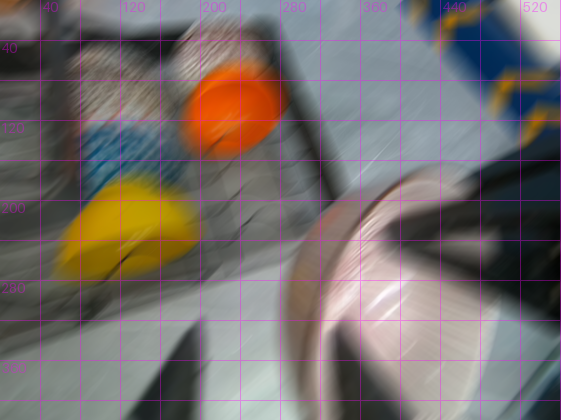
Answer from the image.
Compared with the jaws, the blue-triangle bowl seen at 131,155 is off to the left.
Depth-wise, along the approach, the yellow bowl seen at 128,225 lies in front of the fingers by 11.0 cm.
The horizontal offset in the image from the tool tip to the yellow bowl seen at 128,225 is 10.2 cm to the left.
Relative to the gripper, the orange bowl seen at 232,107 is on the left.
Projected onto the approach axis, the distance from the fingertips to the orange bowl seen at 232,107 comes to 28.2 cm.
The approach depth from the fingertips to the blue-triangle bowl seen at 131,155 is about 16.9 cm.
